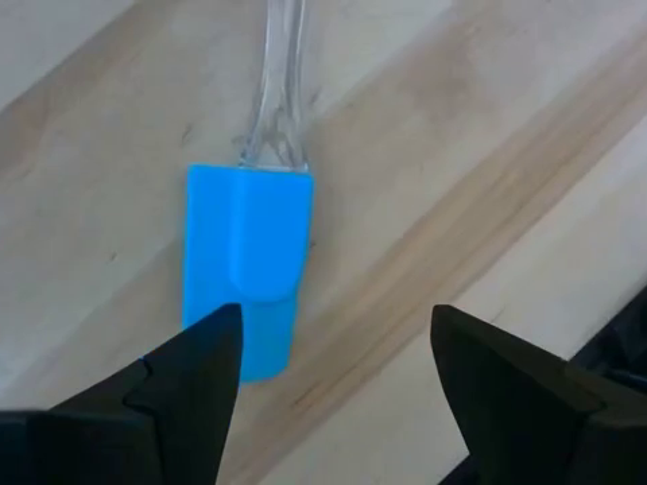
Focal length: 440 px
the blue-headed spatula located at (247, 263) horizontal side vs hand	Left
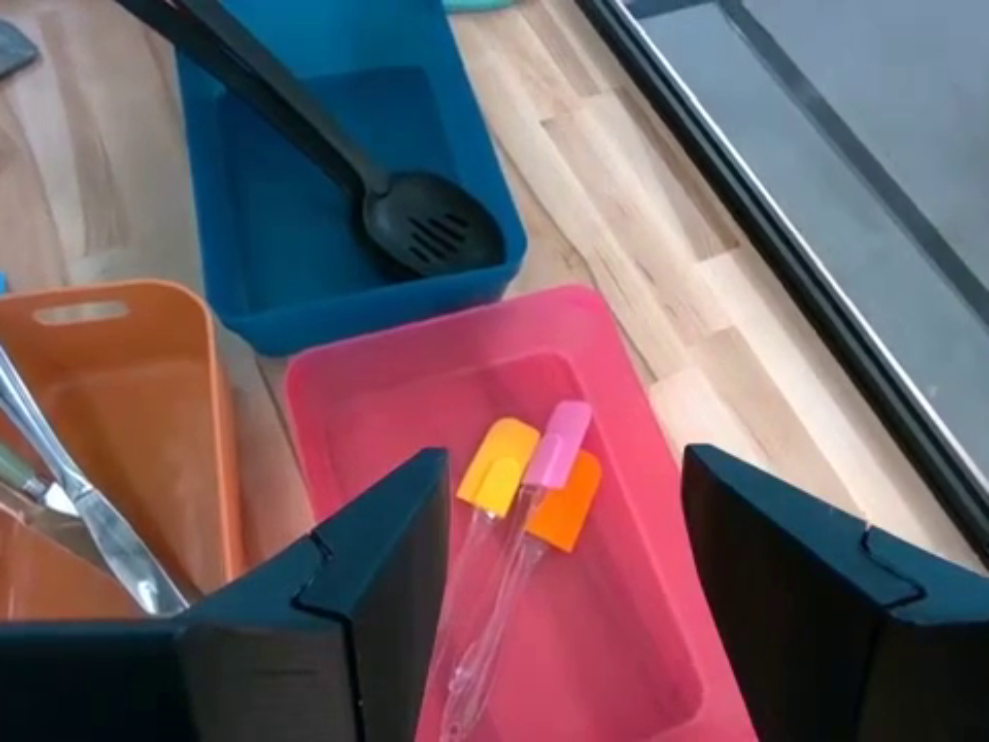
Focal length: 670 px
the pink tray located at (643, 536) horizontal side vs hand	Right
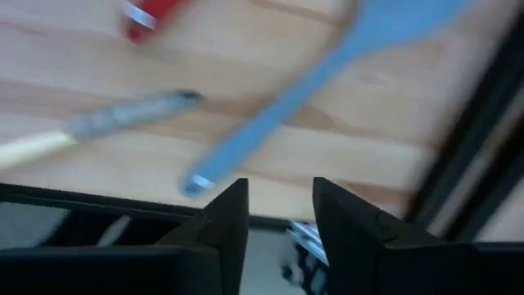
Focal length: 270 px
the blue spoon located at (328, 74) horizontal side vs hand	Right
